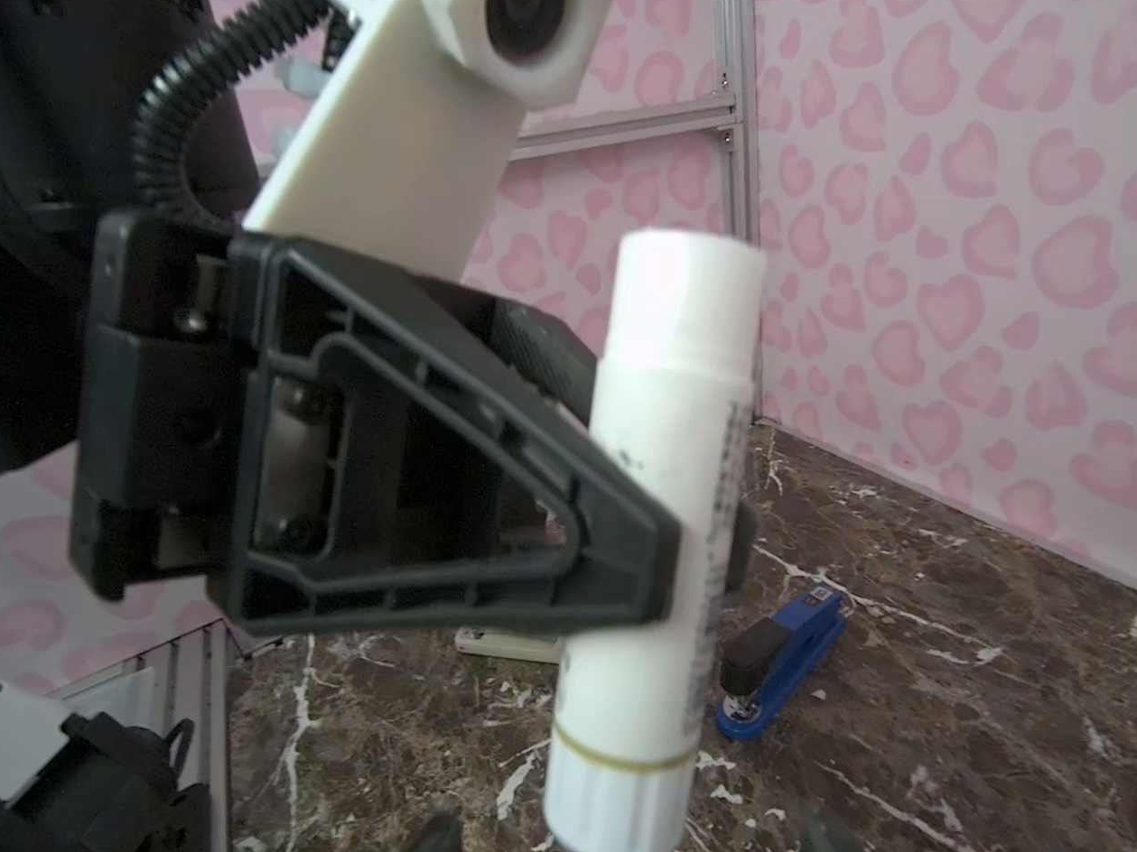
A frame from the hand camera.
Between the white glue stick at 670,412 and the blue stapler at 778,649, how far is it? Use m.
0.407 metres
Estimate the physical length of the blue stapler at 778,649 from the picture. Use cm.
14.2 centimetres
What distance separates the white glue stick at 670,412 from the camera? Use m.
0.087 metres
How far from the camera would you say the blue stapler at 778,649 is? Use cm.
45.2 centimetres
